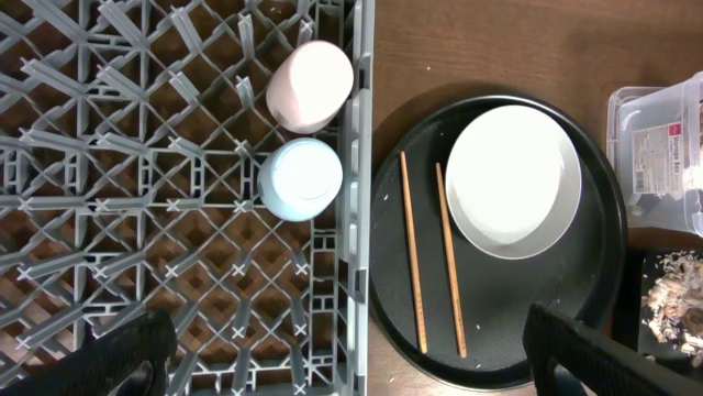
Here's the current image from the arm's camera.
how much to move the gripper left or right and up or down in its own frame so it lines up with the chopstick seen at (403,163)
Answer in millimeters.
Right 60 millimeters; down 75 millimeters
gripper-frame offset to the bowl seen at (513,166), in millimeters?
Right 204 millimeters; down 90 millimeters; forward 352 millimeters
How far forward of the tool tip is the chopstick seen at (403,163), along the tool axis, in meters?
Around 0.323 meters
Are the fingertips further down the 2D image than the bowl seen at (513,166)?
Yes
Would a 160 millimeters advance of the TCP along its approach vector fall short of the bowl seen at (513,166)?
Yes
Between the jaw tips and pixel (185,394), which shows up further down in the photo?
Pixel (185,394)
